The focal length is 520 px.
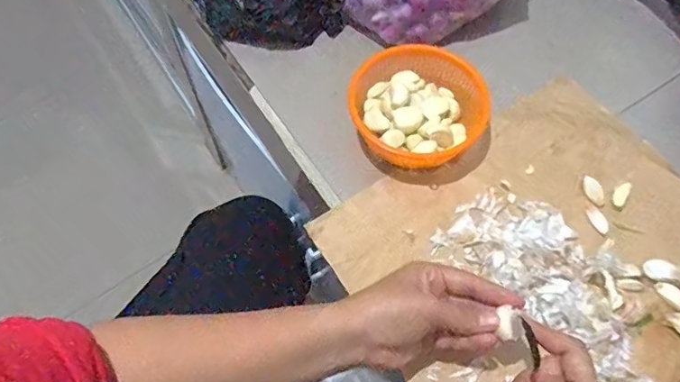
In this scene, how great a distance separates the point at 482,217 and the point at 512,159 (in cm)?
8.4

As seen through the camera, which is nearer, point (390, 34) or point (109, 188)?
point (390, 34)

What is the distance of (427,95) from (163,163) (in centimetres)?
88.0

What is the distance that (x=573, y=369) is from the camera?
0.361m

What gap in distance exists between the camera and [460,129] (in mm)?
543

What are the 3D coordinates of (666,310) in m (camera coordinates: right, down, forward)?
(0.293, 0.107, 0.464)

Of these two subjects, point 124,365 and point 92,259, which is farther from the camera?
point 92,259

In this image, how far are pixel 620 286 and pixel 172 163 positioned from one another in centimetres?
104.4

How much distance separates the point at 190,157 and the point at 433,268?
97.6 centimetres

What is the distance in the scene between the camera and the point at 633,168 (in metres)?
0.539

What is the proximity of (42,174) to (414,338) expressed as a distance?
3.250 ft

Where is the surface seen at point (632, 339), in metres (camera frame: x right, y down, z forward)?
(0.256, 0.130, 0.454)

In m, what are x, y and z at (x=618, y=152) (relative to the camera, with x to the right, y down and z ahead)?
(0.292, -0.040, 0.543)

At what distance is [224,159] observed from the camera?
1251 millimetres

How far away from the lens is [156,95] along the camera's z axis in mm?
1139

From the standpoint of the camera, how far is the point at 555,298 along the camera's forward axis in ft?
1.479

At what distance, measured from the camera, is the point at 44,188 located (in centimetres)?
111.2

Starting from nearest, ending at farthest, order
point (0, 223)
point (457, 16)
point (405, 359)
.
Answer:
point (405, 359) → point (457, 16) → point (0, 223)

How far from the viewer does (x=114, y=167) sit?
118.9 centimetres

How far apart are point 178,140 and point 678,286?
1.054 meters

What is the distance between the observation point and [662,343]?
45.4 centimetres

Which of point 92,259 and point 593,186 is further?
point 92,259

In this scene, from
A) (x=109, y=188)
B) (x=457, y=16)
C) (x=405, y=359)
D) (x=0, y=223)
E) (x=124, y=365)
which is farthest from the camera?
(x=109, y=188)
